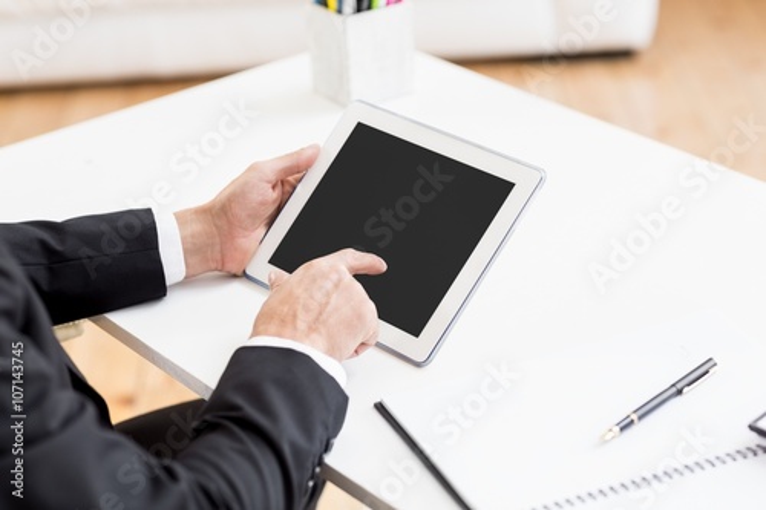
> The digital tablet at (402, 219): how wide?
0.22 m
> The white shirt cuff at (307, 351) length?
0.08 m
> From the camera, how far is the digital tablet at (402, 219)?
1.46 m
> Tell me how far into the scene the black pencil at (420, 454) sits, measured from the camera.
1.28 m
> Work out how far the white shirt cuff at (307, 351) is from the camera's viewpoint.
1.32 m
